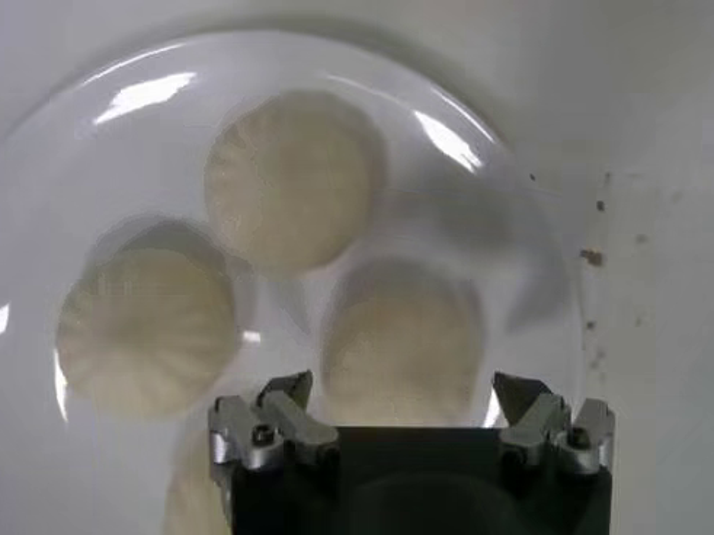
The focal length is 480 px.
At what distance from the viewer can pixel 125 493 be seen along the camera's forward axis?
246 millimetres

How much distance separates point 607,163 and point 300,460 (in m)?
0.226

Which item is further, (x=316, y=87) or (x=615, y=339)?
(x=615, y=339)

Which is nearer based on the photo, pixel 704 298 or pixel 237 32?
pixel 237 32

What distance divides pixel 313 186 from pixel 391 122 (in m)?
0.050

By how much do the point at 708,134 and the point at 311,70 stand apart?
226 mm

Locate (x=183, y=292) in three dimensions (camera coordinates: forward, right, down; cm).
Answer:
(24.0, -8.5, 1.3)

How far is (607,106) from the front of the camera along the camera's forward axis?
10.11 inches

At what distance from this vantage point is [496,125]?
0.254m

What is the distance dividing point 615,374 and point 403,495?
19.1 centimetres

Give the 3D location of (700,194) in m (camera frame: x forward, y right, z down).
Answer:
(0.261, 0.197, -0.042)

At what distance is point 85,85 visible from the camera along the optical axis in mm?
222

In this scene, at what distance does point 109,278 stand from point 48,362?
0.170ft

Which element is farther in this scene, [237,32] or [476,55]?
[476,55]

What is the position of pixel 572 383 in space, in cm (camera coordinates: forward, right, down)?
(24.1, 11.2, 6.0)

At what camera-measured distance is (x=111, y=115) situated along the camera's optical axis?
0.228 metres

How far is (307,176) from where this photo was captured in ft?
0.794

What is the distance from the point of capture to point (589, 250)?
10.22 inches

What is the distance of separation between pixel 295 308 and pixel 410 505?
0.140 metres

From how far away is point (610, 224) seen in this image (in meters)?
0.260

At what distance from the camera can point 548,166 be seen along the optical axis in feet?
0.843
